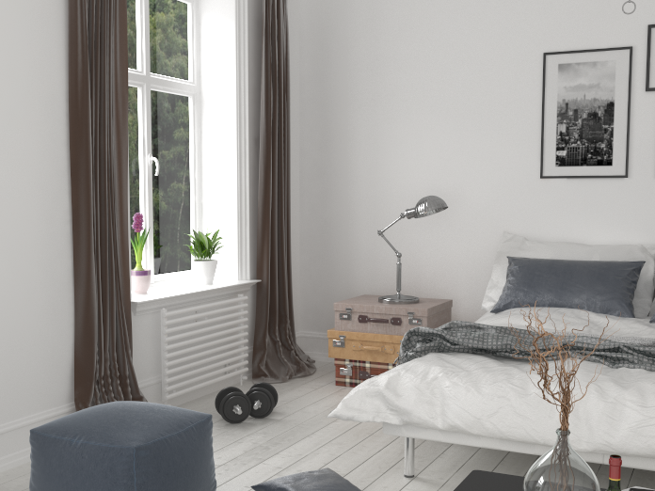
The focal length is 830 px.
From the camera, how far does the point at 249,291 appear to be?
5705mm

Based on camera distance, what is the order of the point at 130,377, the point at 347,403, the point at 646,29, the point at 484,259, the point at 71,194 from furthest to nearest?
the point at 484,259 > the point at 646,29 > the point at 130,377 > the point at 71,194 > the point at 347,403

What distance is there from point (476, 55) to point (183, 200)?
7.22 ft

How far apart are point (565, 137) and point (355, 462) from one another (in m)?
2.71

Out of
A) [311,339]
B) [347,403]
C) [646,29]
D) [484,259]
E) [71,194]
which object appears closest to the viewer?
[347,403]

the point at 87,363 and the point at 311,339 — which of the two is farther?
the point at 311,339

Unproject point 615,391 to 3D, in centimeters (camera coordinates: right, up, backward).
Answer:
(112, -57, -323)

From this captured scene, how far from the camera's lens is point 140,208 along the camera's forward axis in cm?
519

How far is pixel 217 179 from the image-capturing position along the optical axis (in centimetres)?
565

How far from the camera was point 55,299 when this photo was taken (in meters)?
4.05

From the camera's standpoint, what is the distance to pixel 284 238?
5844 millimetres

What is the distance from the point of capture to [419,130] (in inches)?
232

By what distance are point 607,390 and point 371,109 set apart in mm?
3273

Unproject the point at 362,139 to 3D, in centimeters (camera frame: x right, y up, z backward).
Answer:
(26, 76, -608)

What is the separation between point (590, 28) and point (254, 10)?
219cm

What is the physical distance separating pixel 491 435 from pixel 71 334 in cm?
213

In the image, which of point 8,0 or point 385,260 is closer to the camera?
point 8,0

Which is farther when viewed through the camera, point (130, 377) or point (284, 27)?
point (284, 27)

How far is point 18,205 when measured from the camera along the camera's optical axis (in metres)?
3.84

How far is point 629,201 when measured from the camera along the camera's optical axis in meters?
5.31

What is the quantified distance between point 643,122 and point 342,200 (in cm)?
212

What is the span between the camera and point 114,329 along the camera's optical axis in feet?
14.1

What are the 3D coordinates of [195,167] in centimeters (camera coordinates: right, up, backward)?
(-90, 52, -568)
